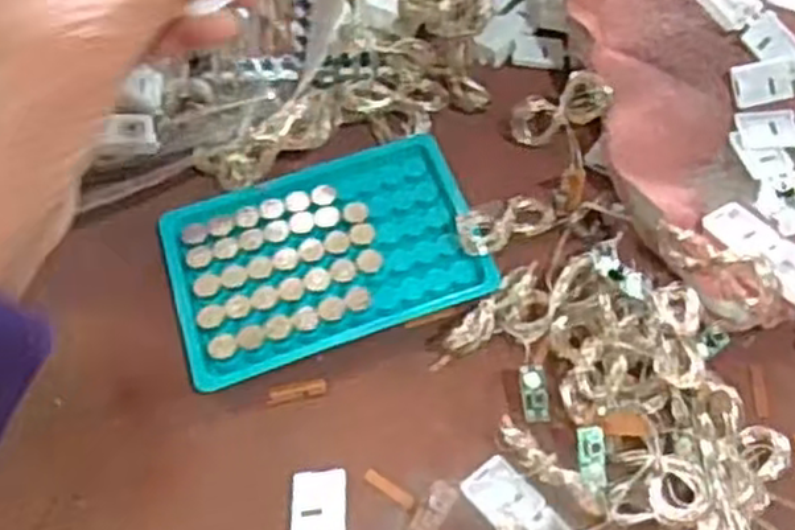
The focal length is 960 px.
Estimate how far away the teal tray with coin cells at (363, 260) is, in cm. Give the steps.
Endpoints: (175, 310), (470, 206)
True size ≈ 13.7 cm
Size in pixels = √((470 − 175)² + (310 − 206)²) = 313 px
Distance from the camera = focal length × true size / size in pixels = 960 × 13.7 / 313 = 42.0 cm
